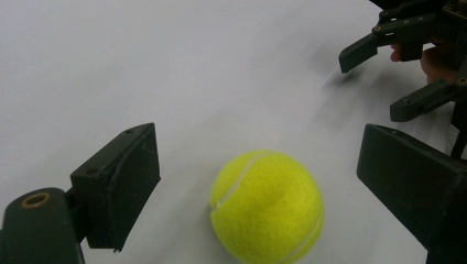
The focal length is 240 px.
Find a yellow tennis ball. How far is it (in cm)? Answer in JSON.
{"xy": [268, 206], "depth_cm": 11.3}
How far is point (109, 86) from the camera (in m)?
0.19
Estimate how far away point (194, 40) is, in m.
0.24
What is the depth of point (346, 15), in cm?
33.5
